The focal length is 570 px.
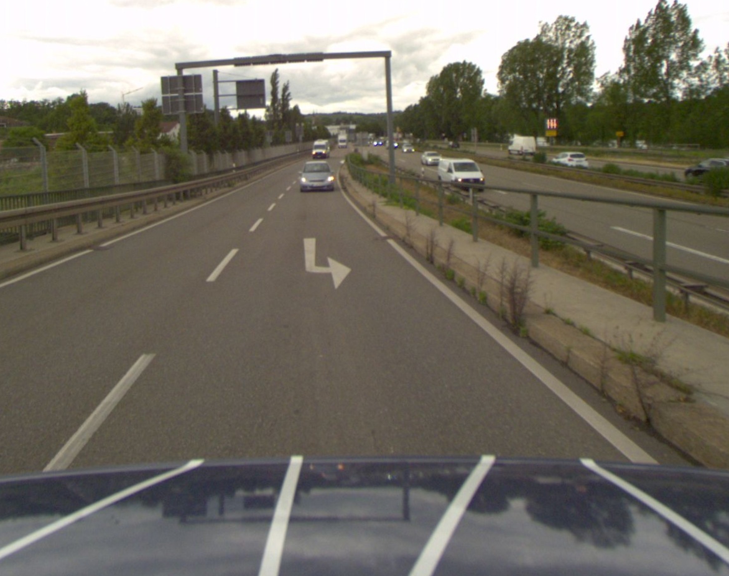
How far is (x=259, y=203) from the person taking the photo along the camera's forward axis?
23551mm

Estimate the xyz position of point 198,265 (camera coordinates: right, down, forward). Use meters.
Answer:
(-3.01, -0.39, 9.87)

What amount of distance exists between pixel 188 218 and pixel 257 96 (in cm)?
2922

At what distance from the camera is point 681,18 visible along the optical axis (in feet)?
234

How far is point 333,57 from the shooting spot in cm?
2804

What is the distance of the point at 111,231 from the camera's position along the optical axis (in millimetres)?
13834

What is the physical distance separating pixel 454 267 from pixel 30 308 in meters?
5.76

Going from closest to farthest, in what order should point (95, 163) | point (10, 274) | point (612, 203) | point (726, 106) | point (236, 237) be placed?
point (10, 274), point (236, 237), point (95, 163), point (612, 203), point (726, 106)

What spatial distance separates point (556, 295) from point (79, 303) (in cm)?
584

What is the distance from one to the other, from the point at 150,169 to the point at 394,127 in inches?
535

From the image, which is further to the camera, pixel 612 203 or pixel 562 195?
pixel 562 195

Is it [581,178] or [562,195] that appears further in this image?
[581,178]

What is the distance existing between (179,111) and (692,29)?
68166 millimetres

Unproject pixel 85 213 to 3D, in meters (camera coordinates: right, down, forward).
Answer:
(-6.60, -1.67, 12.47)

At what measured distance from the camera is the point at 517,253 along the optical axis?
18252mm

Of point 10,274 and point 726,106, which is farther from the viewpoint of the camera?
point 726,106

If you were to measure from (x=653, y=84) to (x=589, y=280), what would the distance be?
230 ft

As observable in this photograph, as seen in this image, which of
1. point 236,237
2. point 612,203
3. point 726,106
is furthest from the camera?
point 726,106

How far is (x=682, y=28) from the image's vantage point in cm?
7198

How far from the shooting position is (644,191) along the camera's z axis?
33.4 meters

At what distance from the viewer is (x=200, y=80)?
92.5 feet

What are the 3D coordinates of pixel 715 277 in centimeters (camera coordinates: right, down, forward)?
(883, -42, 1605)

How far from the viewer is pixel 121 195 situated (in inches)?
663
